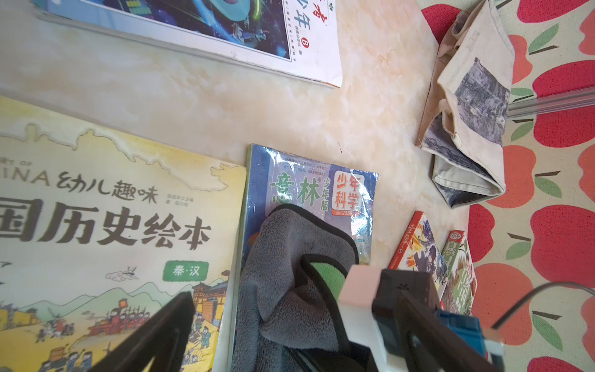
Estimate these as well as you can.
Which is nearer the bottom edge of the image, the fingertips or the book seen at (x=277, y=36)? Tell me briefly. The fingertips are closer to the bottom edge than the book seen at (x=277, y=36).
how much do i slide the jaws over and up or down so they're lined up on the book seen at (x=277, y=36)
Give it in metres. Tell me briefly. Move 0.016 metres left and 0.116 metres up.
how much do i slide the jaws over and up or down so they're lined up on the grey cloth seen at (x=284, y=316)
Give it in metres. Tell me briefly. Move 0.008 metres left and 0.071 metres down.
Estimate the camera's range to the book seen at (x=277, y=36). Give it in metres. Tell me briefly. 0.210 metres from the camera.
